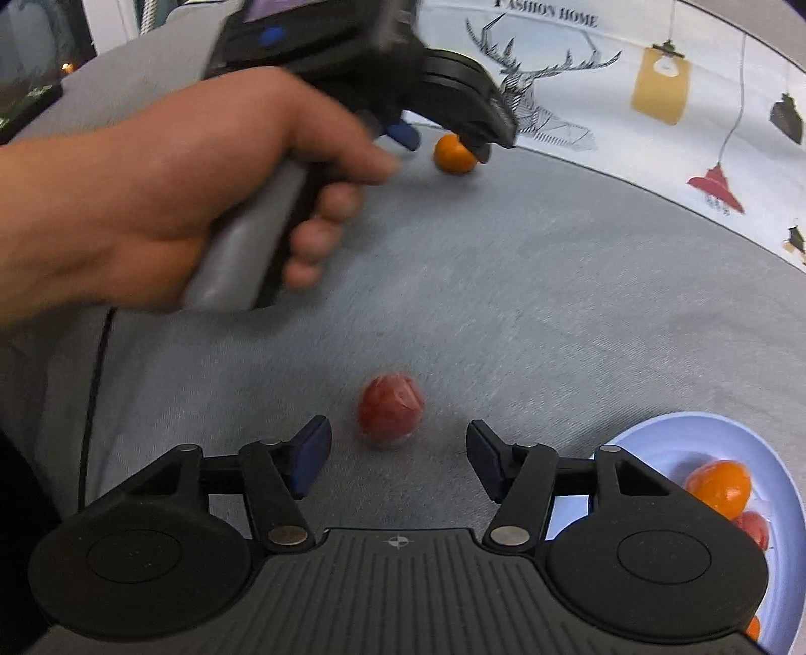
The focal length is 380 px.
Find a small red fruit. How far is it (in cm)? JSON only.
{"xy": [390, 409], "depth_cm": 15.6}
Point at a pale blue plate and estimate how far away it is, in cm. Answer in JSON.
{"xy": [655, 433], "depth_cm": 15.2}
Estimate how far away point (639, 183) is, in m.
0.29
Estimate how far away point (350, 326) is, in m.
0.21
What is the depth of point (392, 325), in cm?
21.4
